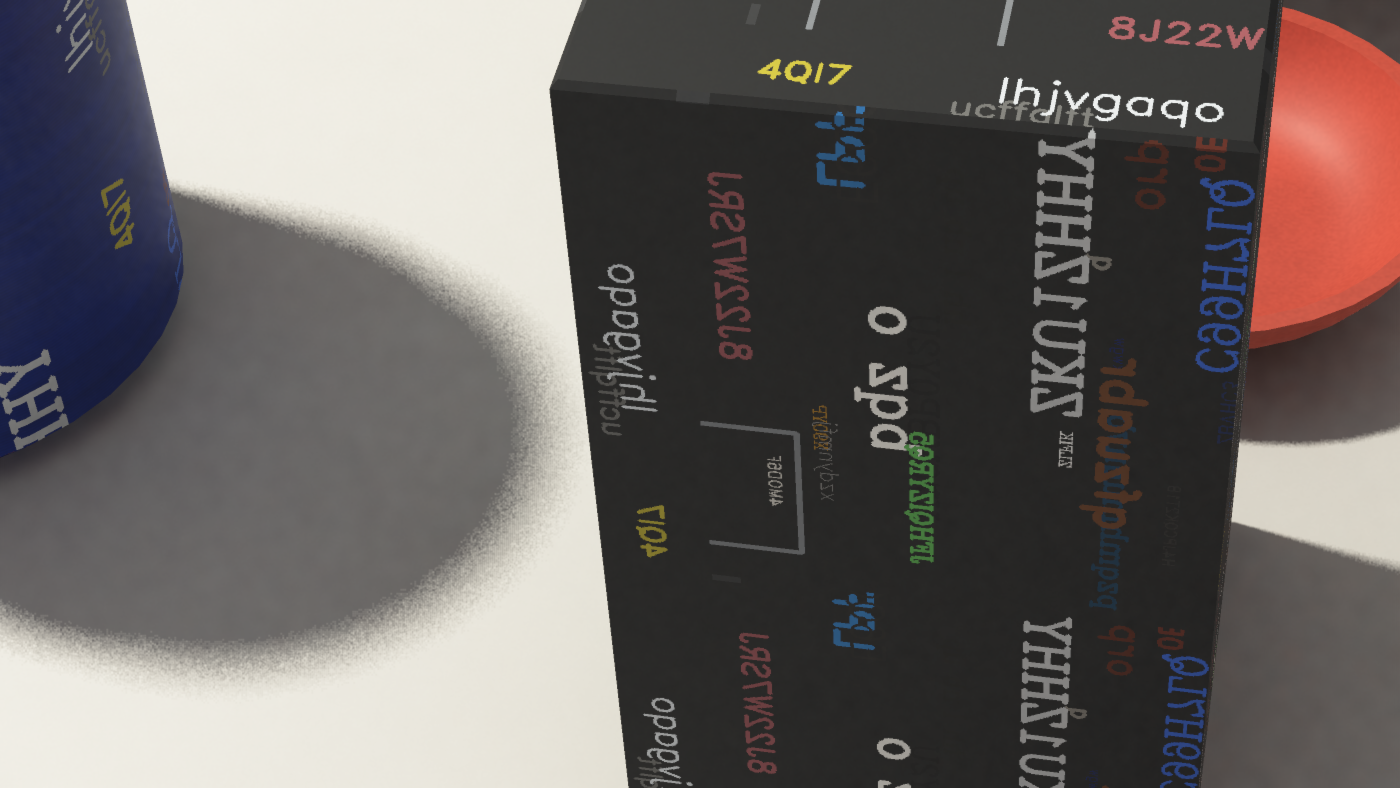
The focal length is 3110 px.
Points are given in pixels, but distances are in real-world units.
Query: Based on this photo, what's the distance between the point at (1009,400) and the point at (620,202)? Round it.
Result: 0.05 metres
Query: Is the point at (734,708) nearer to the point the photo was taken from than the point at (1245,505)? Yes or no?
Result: yes
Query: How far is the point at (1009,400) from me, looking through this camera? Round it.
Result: 0.34 metres
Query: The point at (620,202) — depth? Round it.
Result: 0.33 metres
